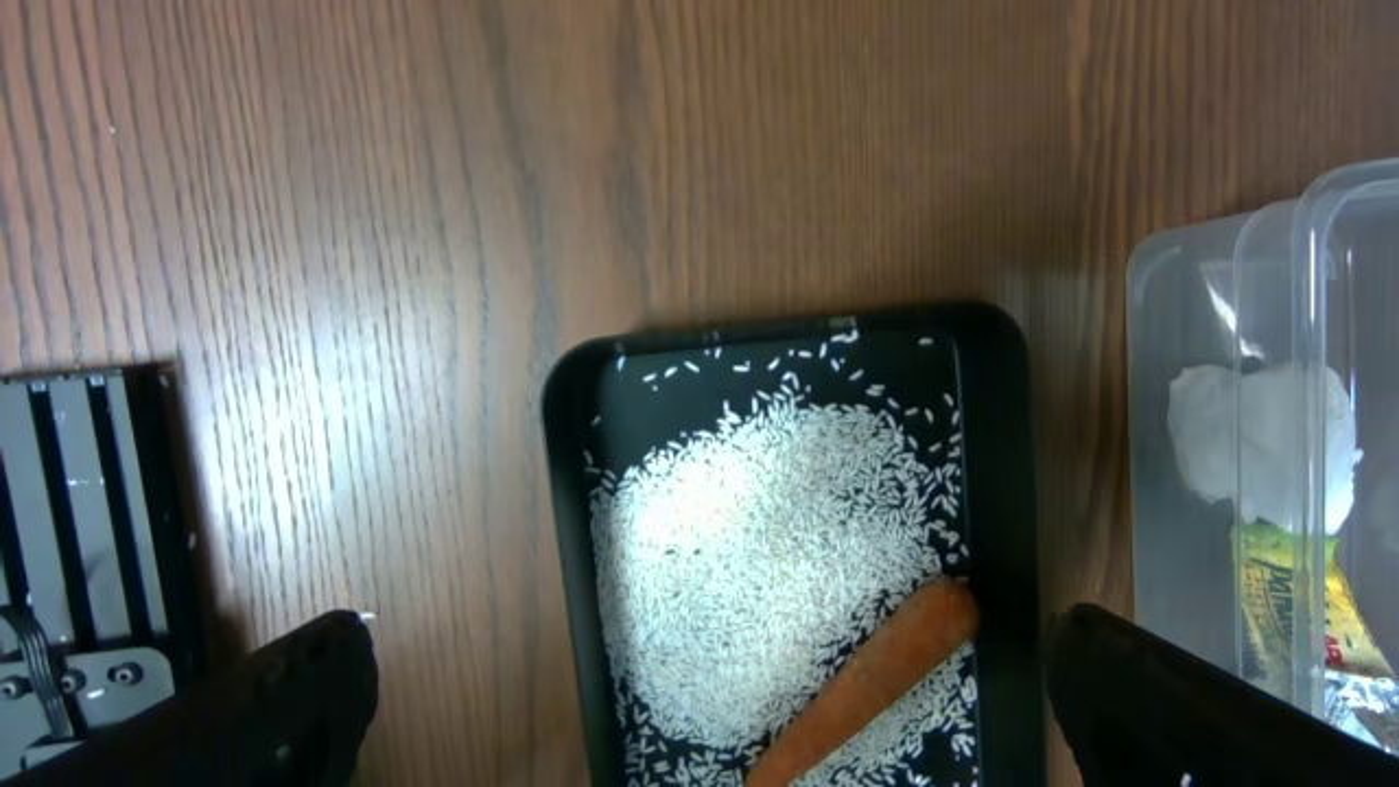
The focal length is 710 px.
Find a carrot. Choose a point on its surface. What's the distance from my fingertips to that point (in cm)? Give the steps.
Where the fingertips would meet: at (698, 646), depth ≈ 9.5 cm
Carrot: at (930, 626), depth ≈ 30.0 cm
Forward = object depth − fingertip depth = 30.0 − 9.5 = 20.5 cm
Right of the fingertips ≈ 9.6 cm
Down from the fingertips ≈ 6.4 cm
Total distance = √(forward² + right² + down²) = √(20.5² + 9.6² + 6.4²) = 23.5 cm
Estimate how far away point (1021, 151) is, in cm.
30.7
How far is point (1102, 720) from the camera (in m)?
0.083
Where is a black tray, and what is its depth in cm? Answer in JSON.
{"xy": [973, 350], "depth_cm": 30.3}
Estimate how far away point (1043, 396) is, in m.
0.320
